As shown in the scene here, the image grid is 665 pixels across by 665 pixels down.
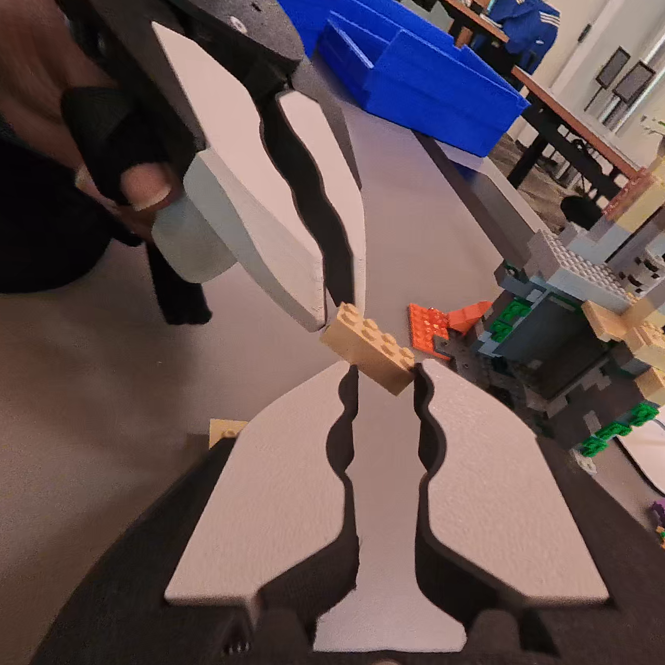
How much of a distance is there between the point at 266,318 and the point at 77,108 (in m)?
0.135

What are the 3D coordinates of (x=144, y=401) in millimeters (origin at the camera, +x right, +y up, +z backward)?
(-80, -32, -193)

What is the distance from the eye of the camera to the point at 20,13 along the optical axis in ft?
0.567

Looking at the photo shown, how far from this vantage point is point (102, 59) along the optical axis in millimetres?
134

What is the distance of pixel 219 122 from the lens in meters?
0.136

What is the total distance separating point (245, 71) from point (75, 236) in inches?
4.68

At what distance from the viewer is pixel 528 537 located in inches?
2.50

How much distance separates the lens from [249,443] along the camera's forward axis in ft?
0.305

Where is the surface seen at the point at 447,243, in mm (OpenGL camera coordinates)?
(125, 90, -451)

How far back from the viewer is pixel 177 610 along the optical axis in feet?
0.196

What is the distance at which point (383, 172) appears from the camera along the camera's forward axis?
514mm

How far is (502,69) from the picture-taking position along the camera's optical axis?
3878 millimetres

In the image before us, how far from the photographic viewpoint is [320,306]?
5.33 inches

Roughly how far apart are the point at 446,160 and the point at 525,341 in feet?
1.438

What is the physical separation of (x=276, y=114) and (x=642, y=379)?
240 mm

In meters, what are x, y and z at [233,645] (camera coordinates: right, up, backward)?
(-0.014, -0.046, -0.057)
